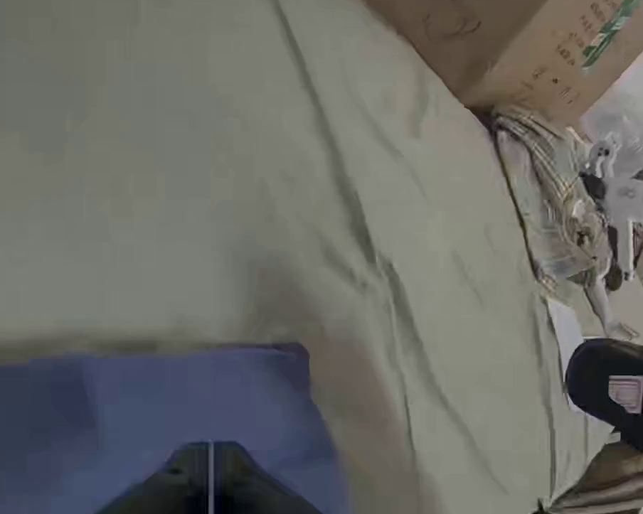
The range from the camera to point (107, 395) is 18.7 centimetres.
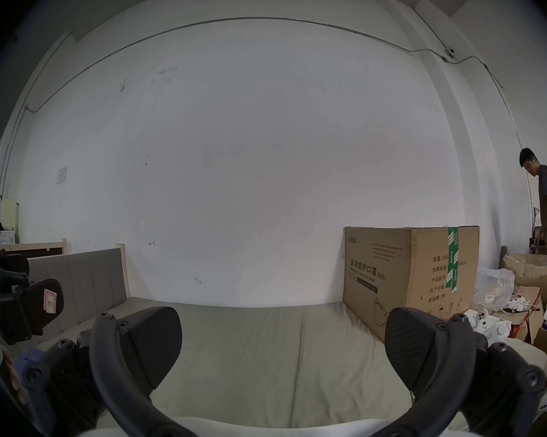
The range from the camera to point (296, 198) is 110.4 centimetres.
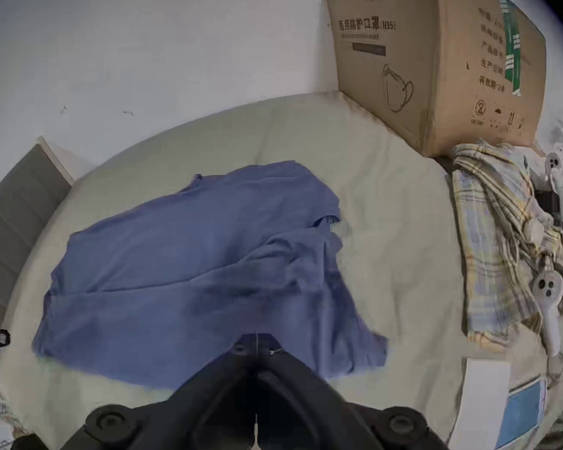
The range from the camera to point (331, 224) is 29.6 centimetres.
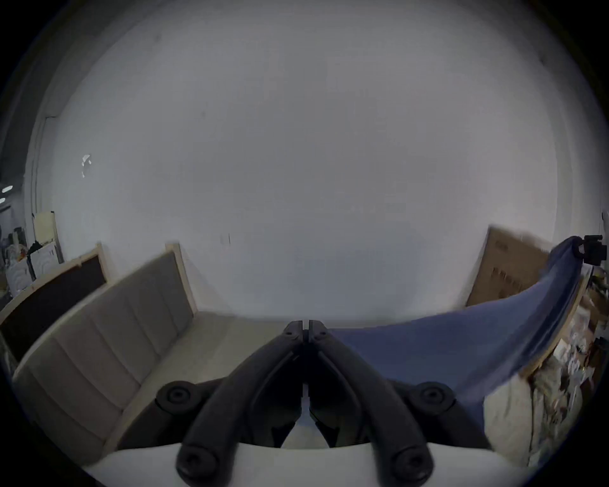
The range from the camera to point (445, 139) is 48.7 centimetres.
